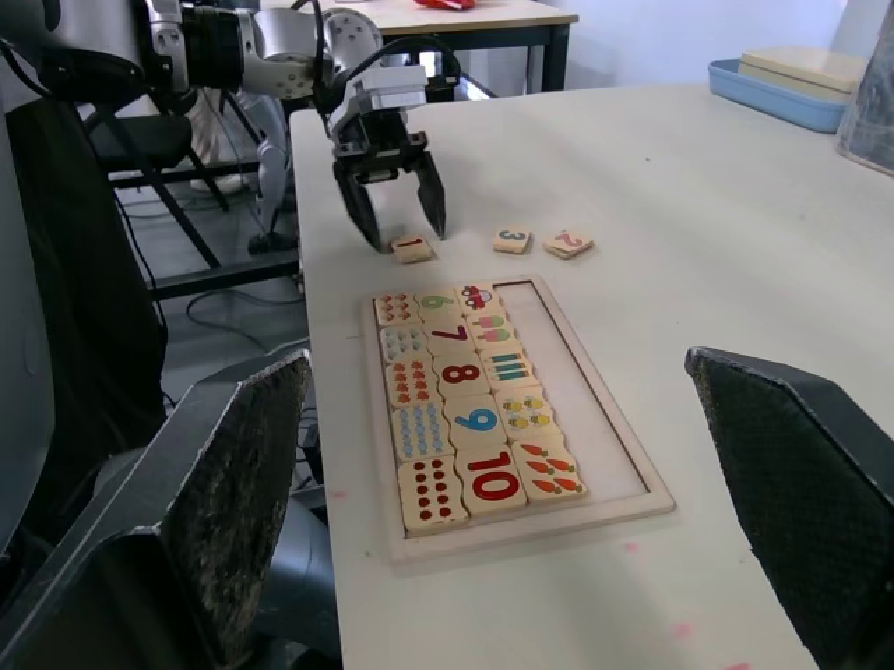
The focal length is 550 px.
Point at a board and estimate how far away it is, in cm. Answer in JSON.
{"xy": [492, 398], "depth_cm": 29.2}
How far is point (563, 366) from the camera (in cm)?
31.5
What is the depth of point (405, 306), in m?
0.361
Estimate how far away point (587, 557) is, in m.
0.224
